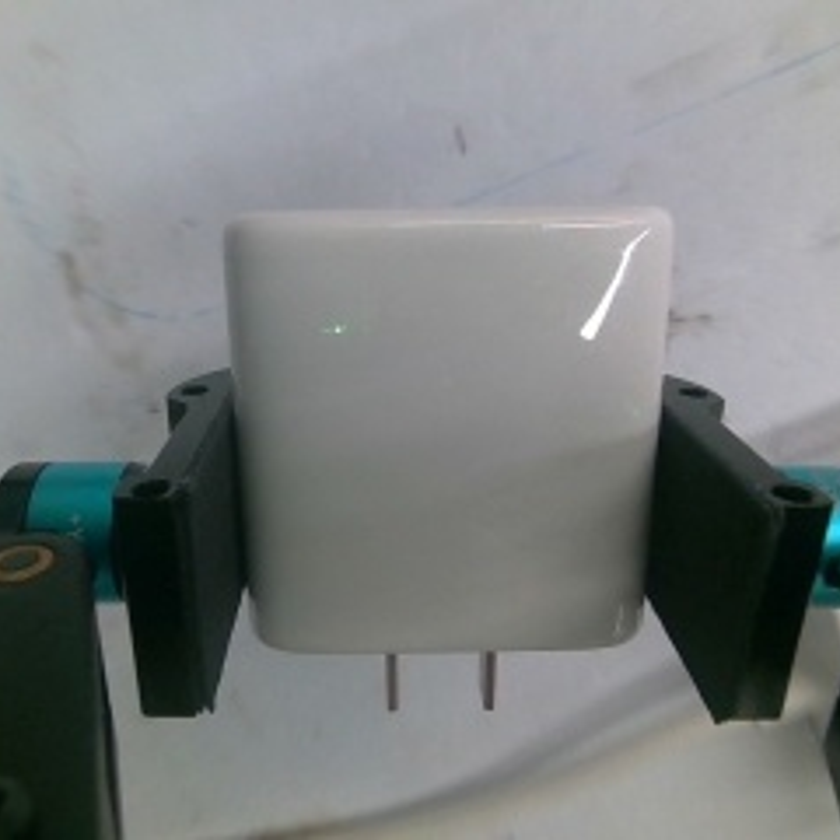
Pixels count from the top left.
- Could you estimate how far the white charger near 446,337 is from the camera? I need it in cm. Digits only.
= 8.4
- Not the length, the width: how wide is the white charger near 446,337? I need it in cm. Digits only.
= 4.8
